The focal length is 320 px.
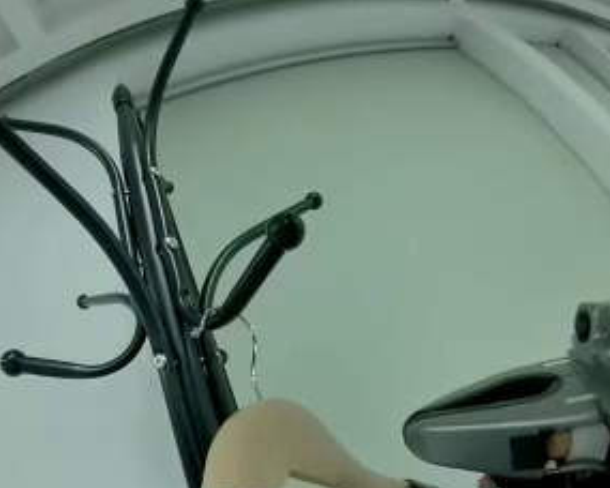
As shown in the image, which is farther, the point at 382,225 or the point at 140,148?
the point at 382,225

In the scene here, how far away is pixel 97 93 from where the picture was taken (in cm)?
94.1

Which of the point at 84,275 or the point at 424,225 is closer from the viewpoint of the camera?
the point at 84,275

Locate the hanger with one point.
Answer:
(285,448)

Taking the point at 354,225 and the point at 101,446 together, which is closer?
the point at 101,446

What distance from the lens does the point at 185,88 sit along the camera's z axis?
1.19 metres

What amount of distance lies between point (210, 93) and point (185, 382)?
1230mm

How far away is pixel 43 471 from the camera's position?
33.8 cm

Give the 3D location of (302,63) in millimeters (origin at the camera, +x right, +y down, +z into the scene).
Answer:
(12, -735, 1323)

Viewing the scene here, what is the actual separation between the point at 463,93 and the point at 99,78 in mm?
1332

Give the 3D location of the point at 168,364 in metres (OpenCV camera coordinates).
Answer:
(-0.095, 0.082, 0.200)

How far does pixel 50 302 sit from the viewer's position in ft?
1.70

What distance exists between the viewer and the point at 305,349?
675mm

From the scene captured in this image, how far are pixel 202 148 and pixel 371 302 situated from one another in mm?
697

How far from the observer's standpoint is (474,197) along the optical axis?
0.96 metres

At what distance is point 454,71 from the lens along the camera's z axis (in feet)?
4.55

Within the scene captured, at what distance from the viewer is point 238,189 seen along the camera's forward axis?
0.92 metres

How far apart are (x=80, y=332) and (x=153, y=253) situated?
0.40 meters
